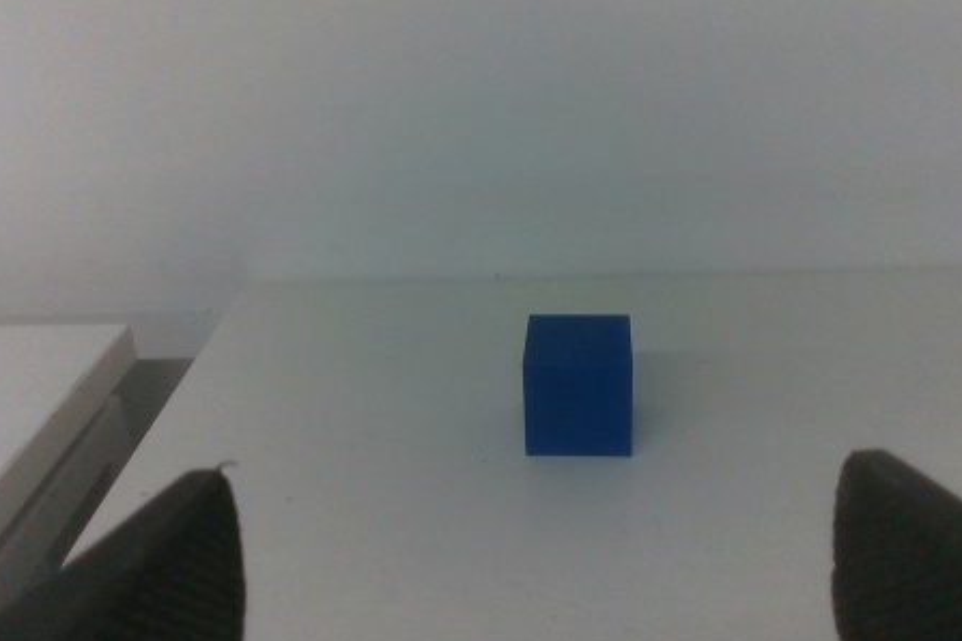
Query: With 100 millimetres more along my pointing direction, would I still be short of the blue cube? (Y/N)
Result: Y
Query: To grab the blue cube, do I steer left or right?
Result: right
